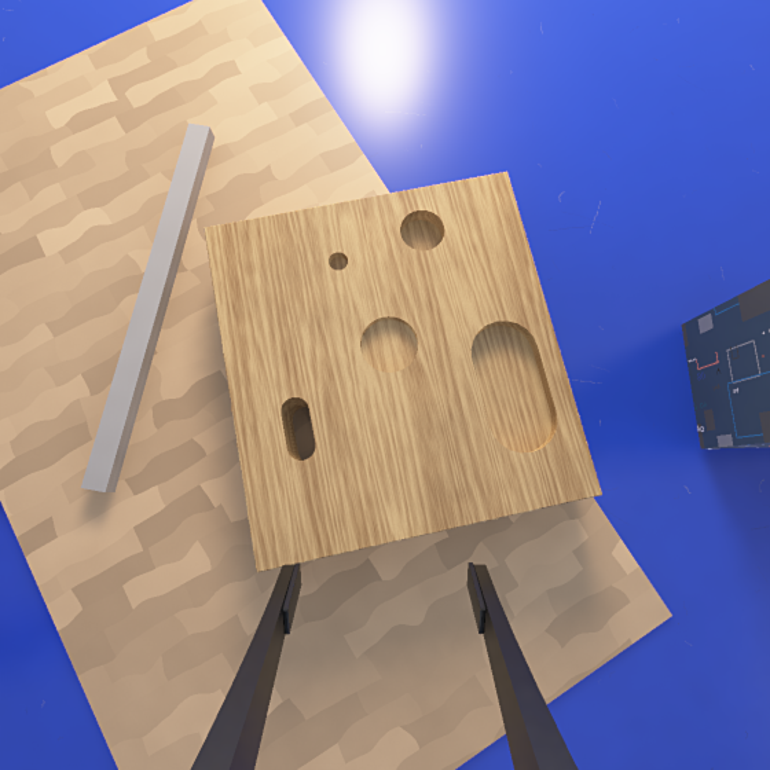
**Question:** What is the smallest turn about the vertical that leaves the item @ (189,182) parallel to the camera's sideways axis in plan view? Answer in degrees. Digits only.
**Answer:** 80

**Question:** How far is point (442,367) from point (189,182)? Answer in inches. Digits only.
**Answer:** 7

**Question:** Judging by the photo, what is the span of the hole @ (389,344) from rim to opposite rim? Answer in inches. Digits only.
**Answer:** 1

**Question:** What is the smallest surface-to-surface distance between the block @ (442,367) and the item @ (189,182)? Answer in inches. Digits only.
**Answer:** 1

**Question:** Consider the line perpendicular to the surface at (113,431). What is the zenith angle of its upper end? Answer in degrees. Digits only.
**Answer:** 1

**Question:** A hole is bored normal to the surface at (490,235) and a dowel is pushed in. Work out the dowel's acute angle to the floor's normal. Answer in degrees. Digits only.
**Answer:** 0

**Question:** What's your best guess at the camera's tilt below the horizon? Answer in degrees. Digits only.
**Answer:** 79

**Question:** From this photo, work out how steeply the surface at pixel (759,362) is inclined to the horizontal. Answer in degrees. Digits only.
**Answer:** 90

